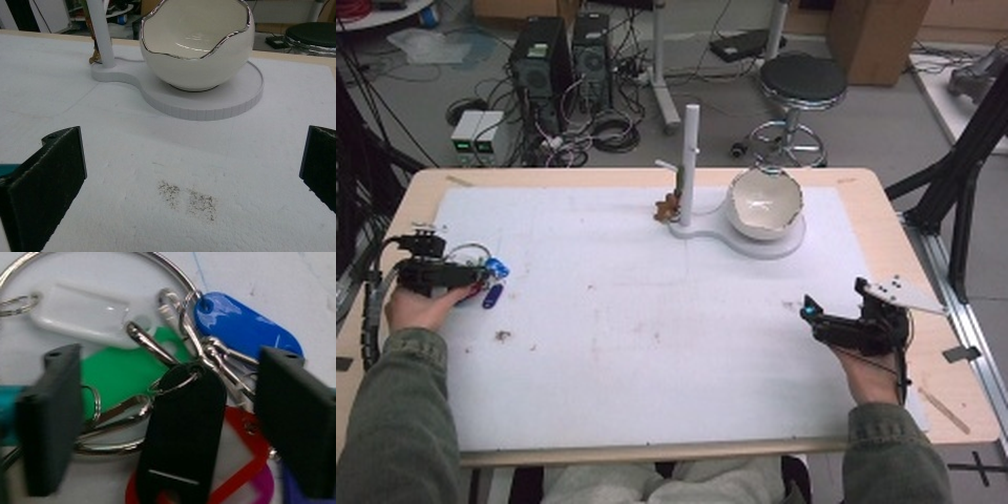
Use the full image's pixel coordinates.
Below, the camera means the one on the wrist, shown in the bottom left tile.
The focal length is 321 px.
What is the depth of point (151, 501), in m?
0.092
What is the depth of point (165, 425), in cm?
9.6
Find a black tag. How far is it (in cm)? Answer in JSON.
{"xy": [180, 435], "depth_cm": 9.4}
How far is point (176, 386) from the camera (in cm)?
9.8
